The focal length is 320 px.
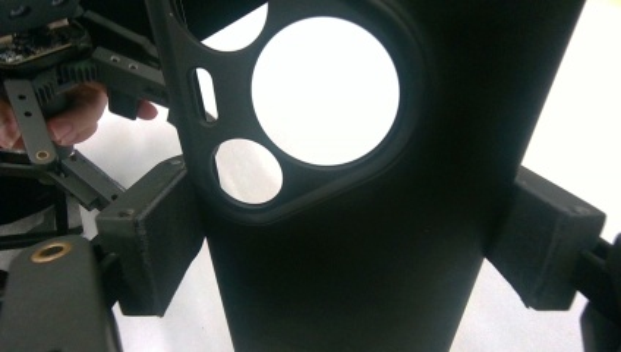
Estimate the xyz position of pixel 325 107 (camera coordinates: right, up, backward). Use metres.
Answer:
(0.016, 0.065, -0.302)

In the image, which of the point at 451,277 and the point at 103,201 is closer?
the point at 451,277

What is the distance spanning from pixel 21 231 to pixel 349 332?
1476mm

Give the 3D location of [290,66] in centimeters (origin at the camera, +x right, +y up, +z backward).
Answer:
(-2.1, 12.4, -35.8)

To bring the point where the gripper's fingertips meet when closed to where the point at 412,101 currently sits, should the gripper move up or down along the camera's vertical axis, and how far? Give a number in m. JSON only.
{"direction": "up", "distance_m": 0.025}

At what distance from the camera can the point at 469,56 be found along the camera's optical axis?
0.210 feet

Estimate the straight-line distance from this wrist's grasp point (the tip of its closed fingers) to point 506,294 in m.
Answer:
0.13

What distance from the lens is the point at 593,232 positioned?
2.69 inches

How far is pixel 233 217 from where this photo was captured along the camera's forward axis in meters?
0.08

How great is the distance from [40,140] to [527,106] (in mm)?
188

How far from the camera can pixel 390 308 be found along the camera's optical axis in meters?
0.09

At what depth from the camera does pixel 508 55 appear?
64 millimetres

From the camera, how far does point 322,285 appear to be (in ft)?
0.29

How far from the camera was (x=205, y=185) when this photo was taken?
0.264ft

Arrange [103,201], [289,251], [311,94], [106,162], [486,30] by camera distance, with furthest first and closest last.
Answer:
[106,162] → [311,94] → [103,201] → [289,251] → [486,30]

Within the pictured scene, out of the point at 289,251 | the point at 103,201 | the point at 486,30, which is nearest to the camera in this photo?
the point at 486,30

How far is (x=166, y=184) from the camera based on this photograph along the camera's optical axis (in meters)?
0.08

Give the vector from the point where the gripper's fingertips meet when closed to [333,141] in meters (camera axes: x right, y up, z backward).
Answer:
(0.012, 0.039, -0.162)

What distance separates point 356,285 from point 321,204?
27mm

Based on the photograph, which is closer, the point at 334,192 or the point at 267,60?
the point at 334,192

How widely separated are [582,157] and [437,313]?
189 millimetres

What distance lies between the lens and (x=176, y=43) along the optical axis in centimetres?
7.1

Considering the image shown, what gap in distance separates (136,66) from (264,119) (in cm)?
14.3

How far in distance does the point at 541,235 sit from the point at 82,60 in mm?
221

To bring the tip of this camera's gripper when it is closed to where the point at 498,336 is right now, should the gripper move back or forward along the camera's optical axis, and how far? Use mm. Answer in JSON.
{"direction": "forward", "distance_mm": 50}

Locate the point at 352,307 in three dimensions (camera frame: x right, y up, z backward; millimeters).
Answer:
(12, -38, -92)
